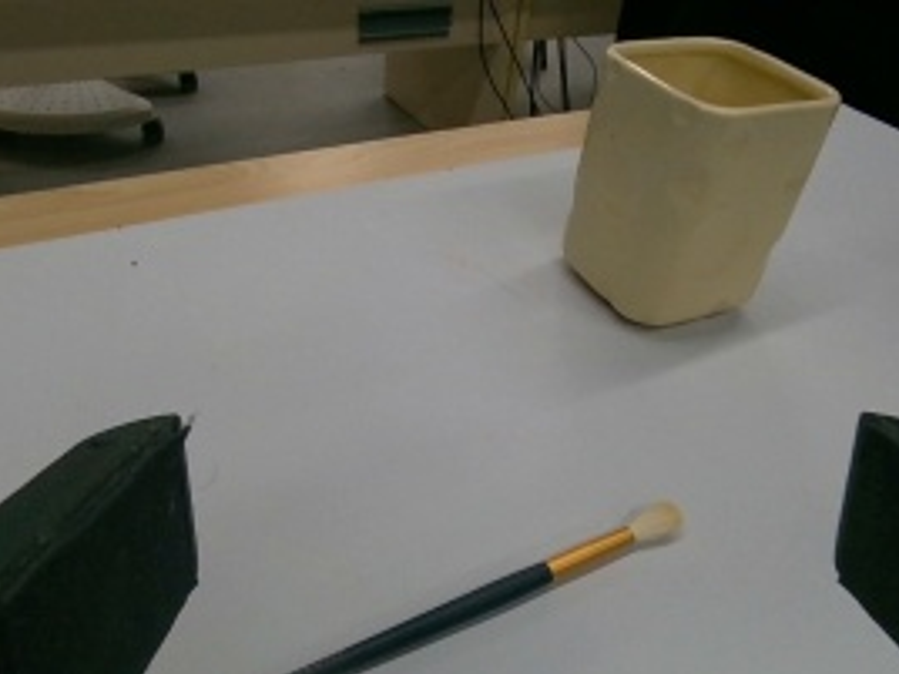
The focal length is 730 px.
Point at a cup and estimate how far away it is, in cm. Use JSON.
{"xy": [709, 122], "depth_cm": 27.9}
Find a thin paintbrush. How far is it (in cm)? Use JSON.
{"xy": [655, 524], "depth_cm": 25.5}
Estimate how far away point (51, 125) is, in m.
1.64
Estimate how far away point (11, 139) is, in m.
1.74
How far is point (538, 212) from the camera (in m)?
0.43
